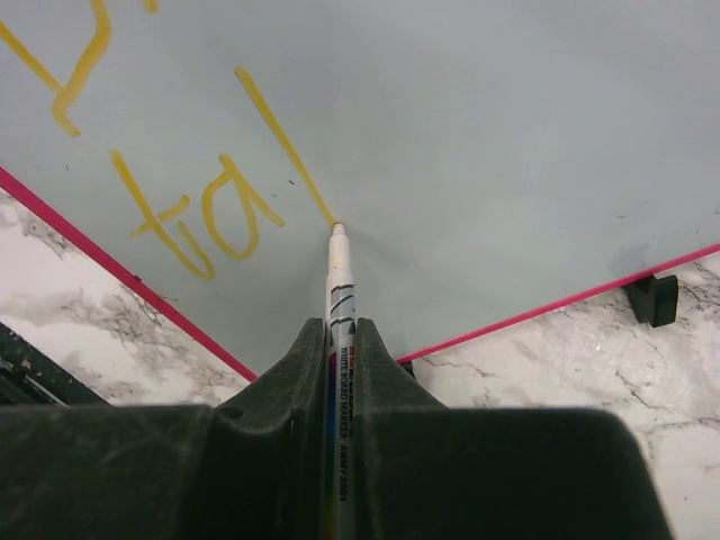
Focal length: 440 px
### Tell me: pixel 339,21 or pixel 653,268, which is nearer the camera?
pixel 339,21

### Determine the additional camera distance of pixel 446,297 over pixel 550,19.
9.6 centimetres

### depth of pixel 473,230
19.6 centimetres

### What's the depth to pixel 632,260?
23.6 centimetres

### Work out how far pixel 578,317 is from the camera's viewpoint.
27.4 centimetres

